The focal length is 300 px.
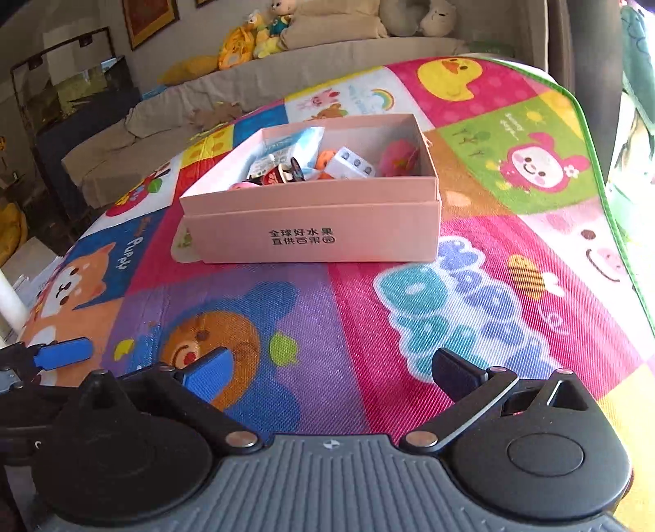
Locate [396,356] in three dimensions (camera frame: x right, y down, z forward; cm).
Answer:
(3.7, 4.5, 16.8)

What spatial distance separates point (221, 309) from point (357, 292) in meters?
0.102

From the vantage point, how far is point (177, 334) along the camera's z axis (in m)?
0.204

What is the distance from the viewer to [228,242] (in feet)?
0.785

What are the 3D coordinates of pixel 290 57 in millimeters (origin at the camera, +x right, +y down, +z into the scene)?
(-179, -960, 1078)

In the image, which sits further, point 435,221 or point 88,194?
point 88,194

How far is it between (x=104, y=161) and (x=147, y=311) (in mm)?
2088

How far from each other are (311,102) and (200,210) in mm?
344

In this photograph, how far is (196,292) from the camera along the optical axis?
0.238m

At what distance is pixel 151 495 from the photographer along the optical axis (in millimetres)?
35

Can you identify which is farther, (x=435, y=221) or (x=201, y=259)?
(x=201, y=259)

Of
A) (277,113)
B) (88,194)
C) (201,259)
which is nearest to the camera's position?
(201,259)

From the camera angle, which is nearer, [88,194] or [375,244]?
[375,244]

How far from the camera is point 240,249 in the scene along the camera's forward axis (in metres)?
0.243

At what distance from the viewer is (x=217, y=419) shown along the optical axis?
63mm

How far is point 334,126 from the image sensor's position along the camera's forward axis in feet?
1.125

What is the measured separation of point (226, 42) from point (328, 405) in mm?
1909

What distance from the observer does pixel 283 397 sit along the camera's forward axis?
0.523ft

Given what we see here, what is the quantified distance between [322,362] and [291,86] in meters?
1.342

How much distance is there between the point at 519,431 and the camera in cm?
5.2

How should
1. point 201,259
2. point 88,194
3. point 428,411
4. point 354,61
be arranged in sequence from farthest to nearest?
1. point 88,194
2. point 354,61
3. point 201,259
4. point 428,411

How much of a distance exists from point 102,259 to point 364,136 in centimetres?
37.1

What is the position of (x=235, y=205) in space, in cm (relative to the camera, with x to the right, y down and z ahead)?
(-7.2, -5.4, 21.6)
